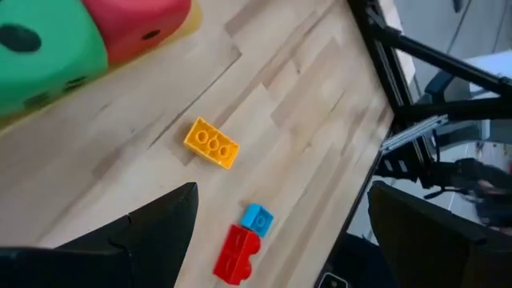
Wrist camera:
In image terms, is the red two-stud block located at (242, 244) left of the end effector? Yes.
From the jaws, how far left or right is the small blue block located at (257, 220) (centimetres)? Left 1.2 centimetres.
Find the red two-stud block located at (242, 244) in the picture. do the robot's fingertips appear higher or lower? Higher.
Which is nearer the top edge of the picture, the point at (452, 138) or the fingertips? The point at (452, 138).
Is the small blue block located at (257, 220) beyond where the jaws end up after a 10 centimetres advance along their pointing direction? Yes.
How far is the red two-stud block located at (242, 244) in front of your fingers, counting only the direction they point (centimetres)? 15.2 centimetres.
